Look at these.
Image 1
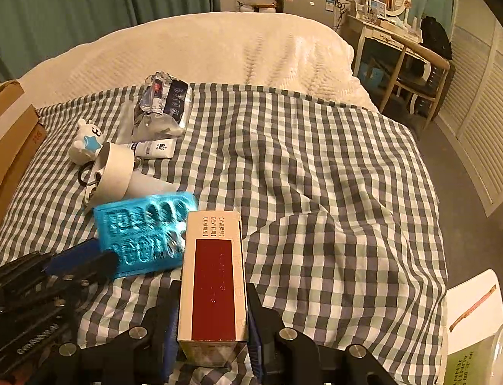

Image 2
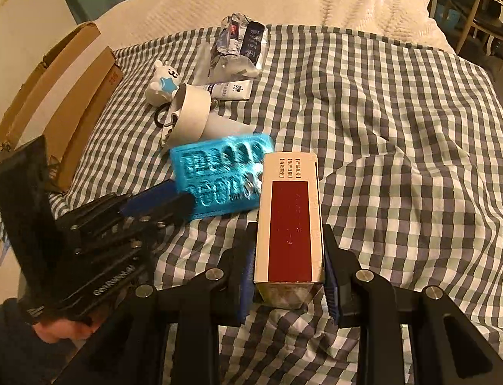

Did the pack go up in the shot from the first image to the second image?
Yes.
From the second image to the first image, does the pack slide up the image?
No.
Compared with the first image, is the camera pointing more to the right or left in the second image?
Left.
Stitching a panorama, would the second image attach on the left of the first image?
Yes.
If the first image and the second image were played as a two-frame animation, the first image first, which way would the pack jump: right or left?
Right.
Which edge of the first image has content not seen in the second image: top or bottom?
Top.
